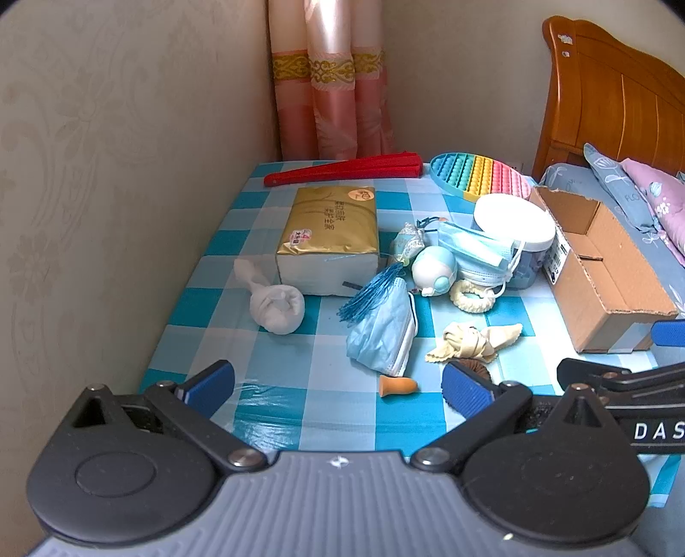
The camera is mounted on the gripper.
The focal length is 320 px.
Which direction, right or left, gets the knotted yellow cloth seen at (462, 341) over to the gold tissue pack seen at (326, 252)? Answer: left
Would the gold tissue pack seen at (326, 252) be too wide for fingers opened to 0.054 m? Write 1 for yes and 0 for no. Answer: 1
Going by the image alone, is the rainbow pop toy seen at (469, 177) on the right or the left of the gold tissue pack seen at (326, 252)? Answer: right
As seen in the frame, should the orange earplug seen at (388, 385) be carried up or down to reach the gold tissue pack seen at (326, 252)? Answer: up
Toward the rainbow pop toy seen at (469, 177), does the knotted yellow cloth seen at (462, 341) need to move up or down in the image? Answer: up
